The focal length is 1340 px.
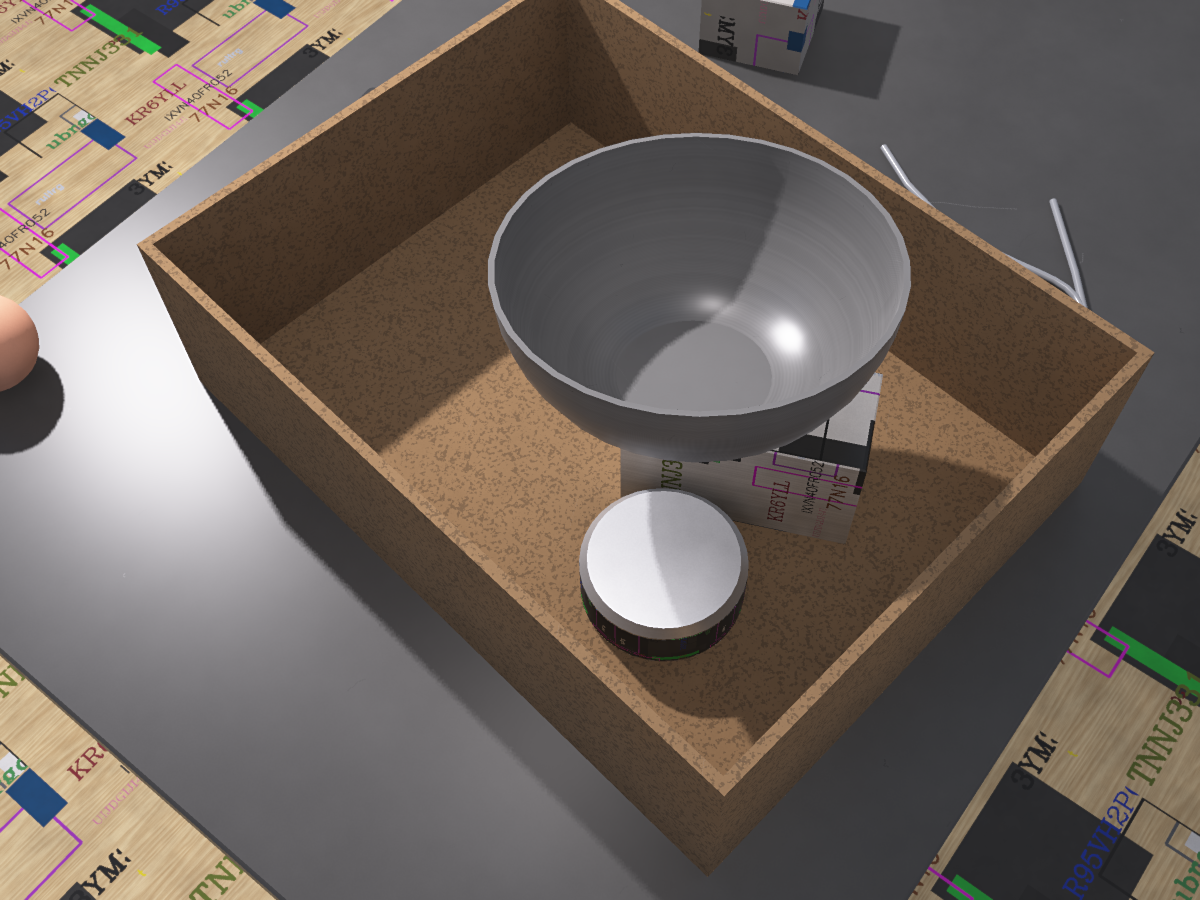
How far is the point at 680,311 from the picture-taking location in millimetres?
697

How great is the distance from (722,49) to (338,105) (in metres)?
0.261

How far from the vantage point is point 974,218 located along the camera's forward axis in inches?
32.94

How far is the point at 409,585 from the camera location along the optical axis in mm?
706

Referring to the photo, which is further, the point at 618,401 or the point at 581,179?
the point at 581,179

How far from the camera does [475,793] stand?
2.123 feet

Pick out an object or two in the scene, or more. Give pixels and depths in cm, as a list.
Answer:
- can (663, 574): 66.6 cm

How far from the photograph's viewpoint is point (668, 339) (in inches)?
27.02

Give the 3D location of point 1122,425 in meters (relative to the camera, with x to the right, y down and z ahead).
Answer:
(0.293, -0.014, 0.754)

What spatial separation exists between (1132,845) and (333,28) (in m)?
1.710

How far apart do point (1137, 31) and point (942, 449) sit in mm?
385

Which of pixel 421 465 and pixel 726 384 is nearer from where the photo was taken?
pixel 726 384

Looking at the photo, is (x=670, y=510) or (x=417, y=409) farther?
(x=417, y=409)

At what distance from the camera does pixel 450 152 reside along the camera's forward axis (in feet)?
2.652

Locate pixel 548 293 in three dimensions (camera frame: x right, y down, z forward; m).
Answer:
(-0.026, -0.078, 0.670)

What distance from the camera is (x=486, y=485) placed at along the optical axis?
2.412ft

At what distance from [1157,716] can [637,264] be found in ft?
3.815

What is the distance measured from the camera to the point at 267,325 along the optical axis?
2.569 ft
